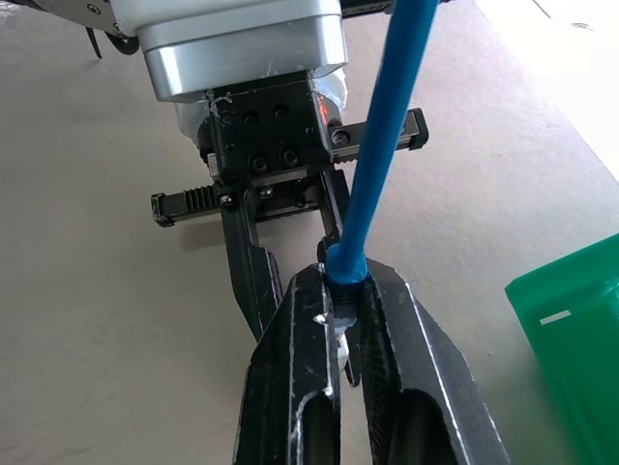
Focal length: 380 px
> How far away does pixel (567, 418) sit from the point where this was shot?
116 millimeters
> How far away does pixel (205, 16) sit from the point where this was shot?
84 millimeters
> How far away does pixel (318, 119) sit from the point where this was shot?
122 millimeters
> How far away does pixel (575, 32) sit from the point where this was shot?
221 millimeters
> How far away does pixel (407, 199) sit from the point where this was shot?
175 millimeters
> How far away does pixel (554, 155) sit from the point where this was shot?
184 millimeters
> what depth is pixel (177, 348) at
145 millimeters
